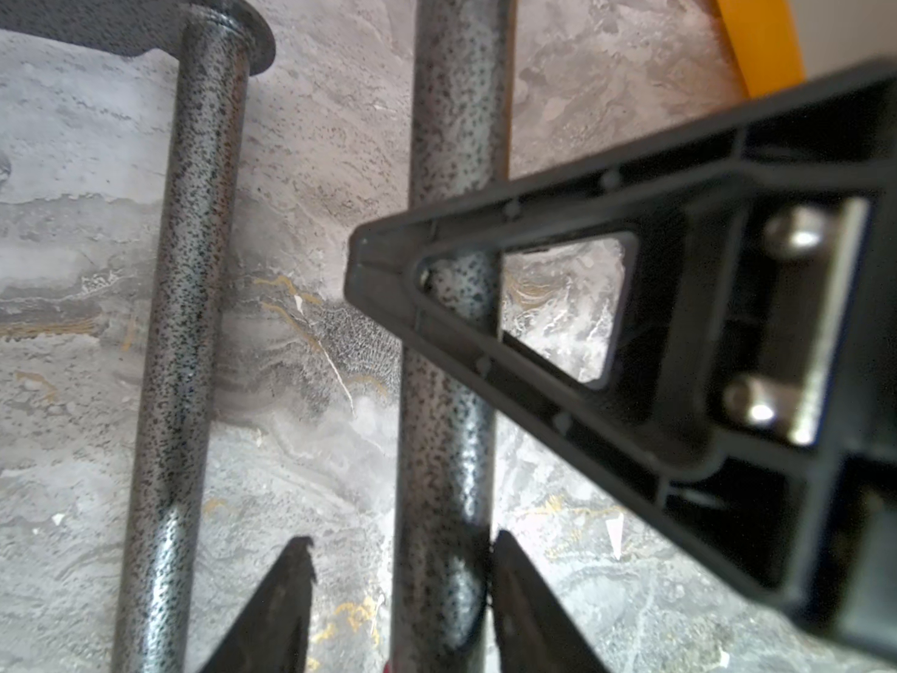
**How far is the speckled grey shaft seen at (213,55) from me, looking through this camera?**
approx. 13.4 cm

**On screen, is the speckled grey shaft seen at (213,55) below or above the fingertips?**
above

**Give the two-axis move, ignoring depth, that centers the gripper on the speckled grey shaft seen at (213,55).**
6.2 cm to the left and 9.9 cm up

